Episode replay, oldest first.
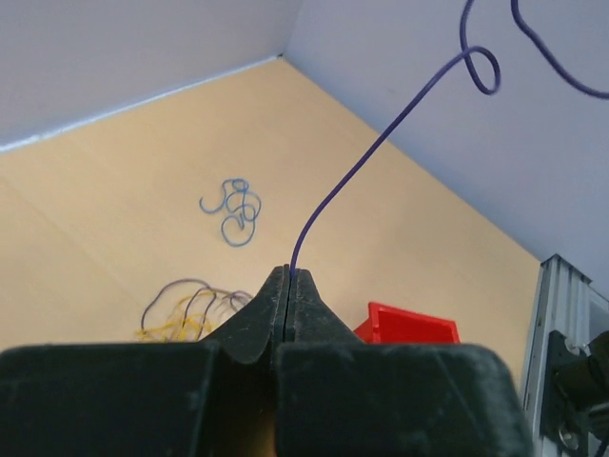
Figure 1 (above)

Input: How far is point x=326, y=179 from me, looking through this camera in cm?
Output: The camera is 63.9 cm from point x=326, y=179.
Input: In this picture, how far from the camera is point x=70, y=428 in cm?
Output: It's about 3.0 cm away.
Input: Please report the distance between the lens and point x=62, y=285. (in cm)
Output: Approximately 37.4 cm.
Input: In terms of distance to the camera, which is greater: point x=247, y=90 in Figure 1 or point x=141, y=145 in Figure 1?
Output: Point x=247, y=90 in Figure 1 is the more distant one.
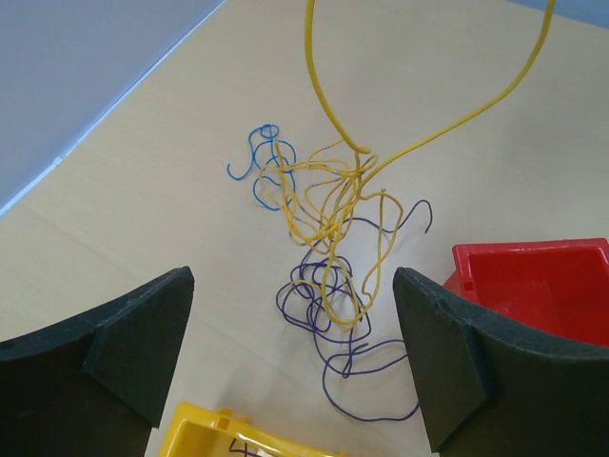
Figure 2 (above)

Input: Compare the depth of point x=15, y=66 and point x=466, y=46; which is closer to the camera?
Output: It looks like point x=15, y=66 is nearer.
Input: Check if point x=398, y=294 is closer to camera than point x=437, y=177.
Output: yes
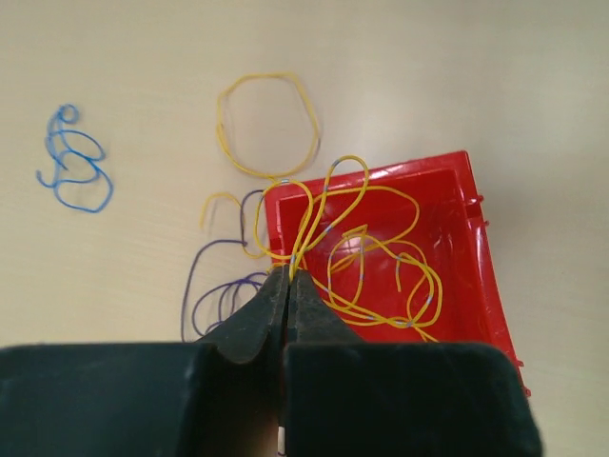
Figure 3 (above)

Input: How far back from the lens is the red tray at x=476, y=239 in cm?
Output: I'd say 19.5 cm.
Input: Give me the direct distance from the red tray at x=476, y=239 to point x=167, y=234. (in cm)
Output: It comes to 24.4 cm.
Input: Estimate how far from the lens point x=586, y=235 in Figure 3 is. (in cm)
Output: About 25.3 cm from the camera.
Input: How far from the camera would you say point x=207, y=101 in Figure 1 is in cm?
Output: The camera is 63.5 cm from point x=207, y=101 in Figure 1.
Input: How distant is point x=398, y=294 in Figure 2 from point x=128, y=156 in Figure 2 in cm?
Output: ~40.9 cm
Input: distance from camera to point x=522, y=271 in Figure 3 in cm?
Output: 25.9 cm, roughly.
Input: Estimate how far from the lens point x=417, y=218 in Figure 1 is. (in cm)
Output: Looks like 67.9 cm.
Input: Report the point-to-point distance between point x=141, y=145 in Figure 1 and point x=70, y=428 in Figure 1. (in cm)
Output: Best guess: 55.5 cm.
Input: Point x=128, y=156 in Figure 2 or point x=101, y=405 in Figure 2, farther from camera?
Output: Point x=128, y=156 in Figure 2 lies farther out.
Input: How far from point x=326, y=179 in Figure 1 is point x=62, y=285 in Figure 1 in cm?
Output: About 41.3 cm, straight-line.
